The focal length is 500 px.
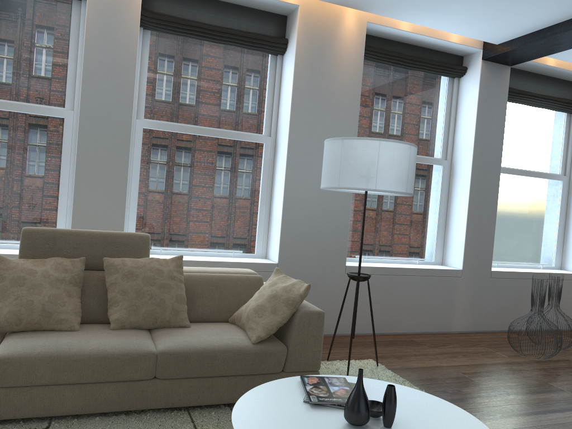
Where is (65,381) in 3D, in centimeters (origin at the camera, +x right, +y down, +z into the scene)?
(-113, 85, 253)

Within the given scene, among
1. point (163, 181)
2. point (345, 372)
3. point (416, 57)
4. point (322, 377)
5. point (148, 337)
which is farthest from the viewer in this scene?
point (416, 57)

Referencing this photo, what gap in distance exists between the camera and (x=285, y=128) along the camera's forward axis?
4557mm

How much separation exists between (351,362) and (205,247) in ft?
5.48

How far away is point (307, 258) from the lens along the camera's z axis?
4599 mm

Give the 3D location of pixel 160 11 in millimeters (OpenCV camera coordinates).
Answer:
(-1085, -1757, 4286)

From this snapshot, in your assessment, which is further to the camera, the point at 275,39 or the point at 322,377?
the point at 275,39

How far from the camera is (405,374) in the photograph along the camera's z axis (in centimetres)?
378

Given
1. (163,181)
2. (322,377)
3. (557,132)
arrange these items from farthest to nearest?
(557,132), (163,181), (322,377)

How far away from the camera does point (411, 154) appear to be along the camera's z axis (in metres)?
3.53

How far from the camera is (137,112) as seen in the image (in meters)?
4.33

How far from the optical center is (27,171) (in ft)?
13.2

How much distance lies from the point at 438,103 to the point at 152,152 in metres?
3.14

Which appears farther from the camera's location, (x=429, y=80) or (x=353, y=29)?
(x=429, y=80)

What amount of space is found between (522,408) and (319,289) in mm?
1941

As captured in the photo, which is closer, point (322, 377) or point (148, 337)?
point (322, 377)

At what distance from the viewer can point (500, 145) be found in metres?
5.35

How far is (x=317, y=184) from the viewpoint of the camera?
4.59 meters

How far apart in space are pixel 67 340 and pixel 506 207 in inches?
197

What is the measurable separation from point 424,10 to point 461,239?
2.37 m

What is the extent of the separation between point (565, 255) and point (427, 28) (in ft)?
11.1

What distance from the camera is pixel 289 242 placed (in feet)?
14.8

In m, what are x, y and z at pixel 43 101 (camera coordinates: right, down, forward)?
(-1.99, -0.93, 4.07)
